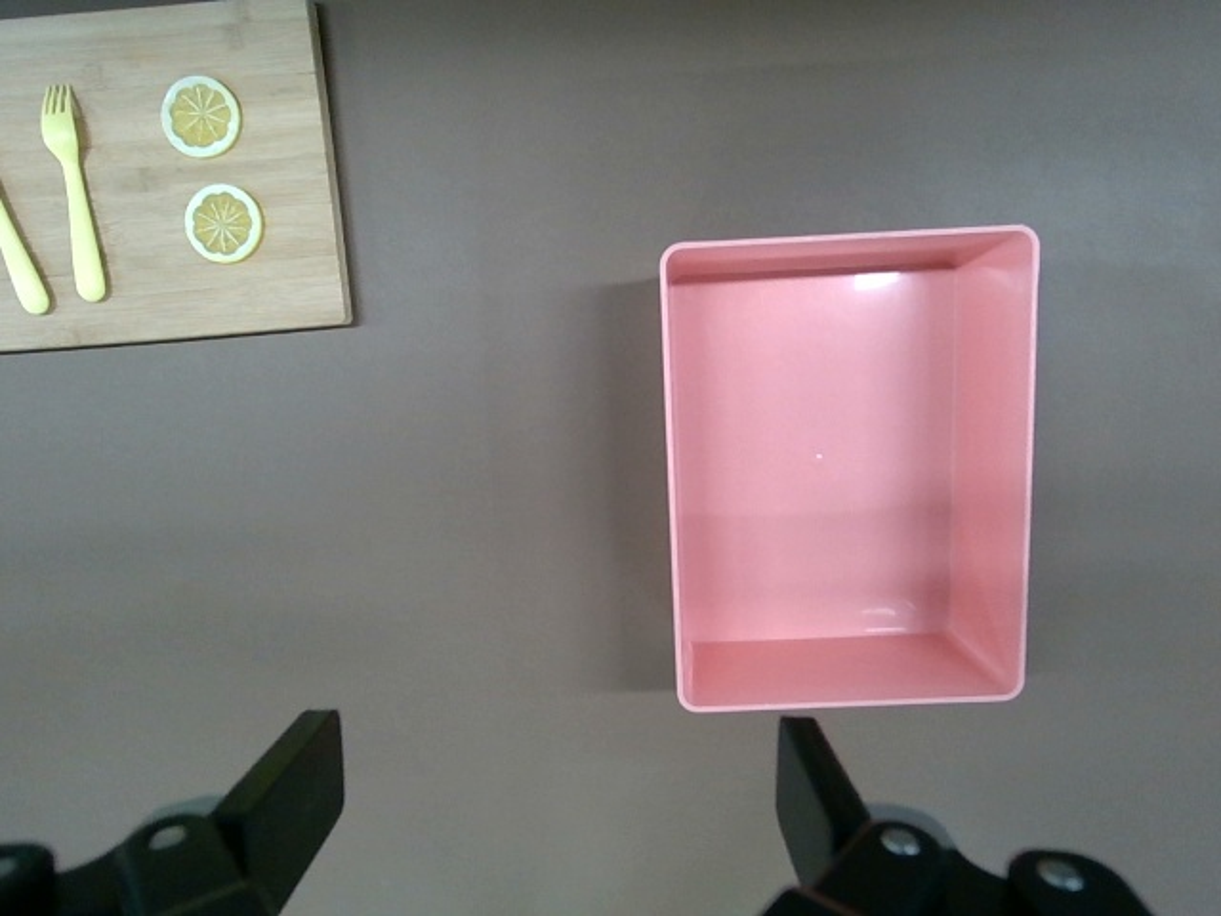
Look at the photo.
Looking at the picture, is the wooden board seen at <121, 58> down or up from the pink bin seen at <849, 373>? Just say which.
Up.
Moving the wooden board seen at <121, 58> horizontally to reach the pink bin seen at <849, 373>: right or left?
Right.
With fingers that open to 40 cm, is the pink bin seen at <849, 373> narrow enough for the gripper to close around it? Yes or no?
Yes.
